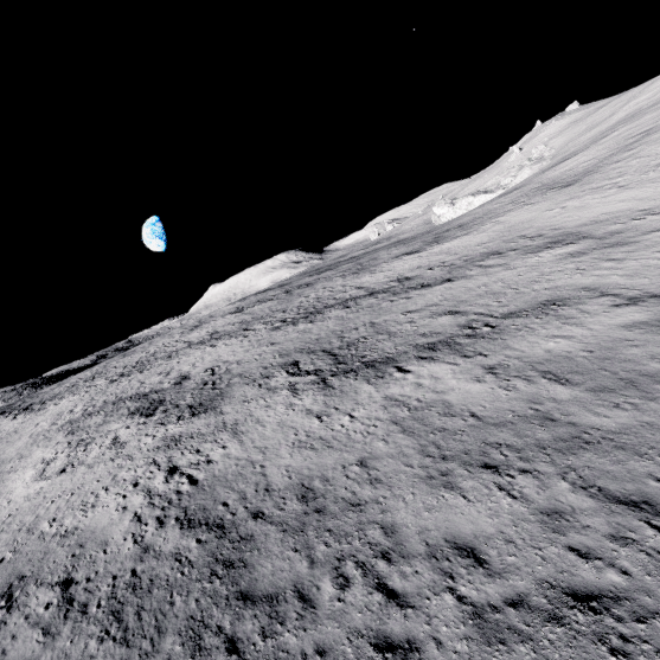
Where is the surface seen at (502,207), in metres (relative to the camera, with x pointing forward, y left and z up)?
(53.21, -23.98, 16.94)

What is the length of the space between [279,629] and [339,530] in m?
2.93

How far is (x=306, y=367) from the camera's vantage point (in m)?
24.7

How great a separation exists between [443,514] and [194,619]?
713cm

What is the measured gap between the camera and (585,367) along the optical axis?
1477 cm

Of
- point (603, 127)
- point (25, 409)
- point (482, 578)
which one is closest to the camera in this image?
point (482, 578)

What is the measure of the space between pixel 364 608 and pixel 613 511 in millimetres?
6323

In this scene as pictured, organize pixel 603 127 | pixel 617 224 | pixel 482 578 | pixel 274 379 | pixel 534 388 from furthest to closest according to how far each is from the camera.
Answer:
pixel 603 127 > pixel 617 224 > pixel 274 379 > pixel 534 388 > pixel 482 578

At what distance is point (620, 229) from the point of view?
27.5 m

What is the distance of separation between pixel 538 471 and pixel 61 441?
117 feet

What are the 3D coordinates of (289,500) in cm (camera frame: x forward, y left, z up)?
(1300, 140, -587)

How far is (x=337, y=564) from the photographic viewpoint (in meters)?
10.0

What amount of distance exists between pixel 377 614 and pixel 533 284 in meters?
21.8

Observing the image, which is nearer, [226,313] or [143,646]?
[143,646]

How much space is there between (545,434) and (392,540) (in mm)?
6007

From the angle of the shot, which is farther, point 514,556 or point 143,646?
point 143,646

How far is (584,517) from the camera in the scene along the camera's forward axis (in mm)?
9215

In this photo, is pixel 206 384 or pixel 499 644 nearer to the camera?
pixel 499 644

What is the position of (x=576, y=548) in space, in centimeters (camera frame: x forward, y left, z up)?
(859, -551, -489)

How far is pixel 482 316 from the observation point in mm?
22500

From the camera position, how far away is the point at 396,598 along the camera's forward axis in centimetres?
871

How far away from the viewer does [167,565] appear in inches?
470

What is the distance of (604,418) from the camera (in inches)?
473
